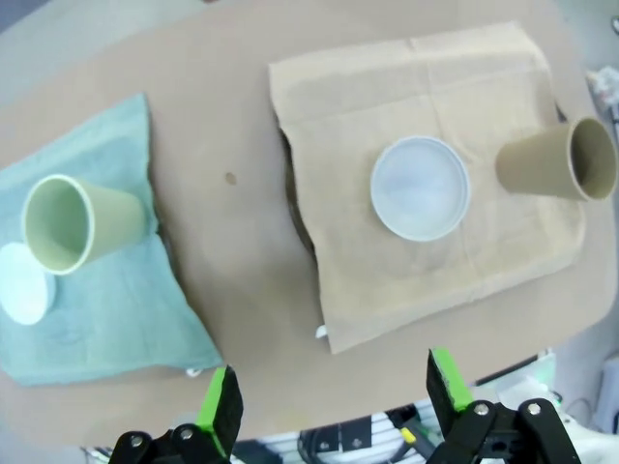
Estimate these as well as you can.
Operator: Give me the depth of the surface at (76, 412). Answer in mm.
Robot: roughly 400 mm
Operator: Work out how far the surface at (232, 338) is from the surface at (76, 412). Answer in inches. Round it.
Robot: roughly 11 in
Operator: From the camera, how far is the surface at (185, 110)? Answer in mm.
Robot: roughly 387 mm
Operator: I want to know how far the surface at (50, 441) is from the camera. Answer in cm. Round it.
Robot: roughly 39 cm
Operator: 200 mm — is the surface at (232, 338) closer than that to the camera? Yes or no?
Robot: no
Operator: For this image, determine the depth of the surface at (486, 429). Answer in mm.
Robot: roughly 81 mm
